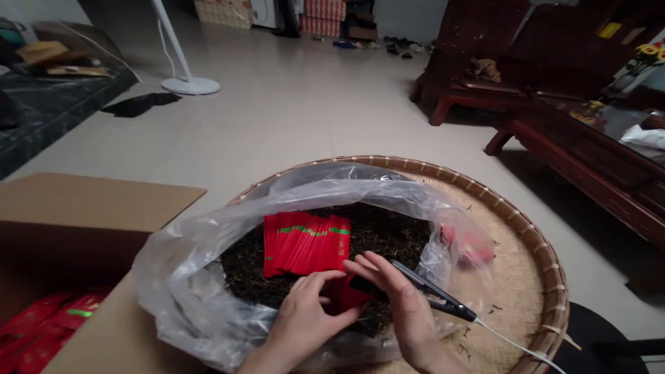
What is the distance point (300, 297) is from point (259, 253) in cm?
13.6

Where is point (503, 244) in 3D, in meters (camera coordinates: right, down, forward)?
(0.403, 0.180, 0.527)

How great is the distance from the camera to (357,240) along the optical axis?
1.528 ft

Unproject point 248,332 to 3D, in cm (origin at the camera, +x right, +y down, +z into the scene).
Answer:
(-10.6, 25.1, 34.8)

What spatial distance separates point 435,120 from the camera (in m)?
1.91

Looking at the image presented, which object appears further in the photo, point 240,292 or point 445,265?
point 445,265

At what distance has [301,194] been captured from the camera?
15.82 inches

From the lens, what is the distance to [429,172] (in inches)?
27.55

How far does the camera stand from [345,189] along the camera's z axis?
0.41m

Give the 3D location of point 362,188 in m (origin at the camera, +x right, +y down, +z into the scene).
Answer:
(0.054, 0.003, 0.424)

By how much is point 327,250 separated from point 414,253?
15.7 cm

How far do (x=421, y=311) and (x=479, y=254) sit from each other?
0.893 feet

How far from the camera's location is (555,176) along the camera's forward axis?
130.2 centimetres

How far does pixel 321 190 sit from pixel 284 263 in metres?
0.16

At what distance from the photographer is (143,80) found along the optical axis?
2.00m

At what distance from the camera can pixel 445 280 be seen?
16.48 inches

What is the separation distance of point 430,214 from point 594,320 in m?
1.06

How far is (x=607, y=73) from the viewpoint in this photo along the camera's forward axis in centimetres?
211.4

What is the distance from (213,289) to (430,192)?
1.260 ft
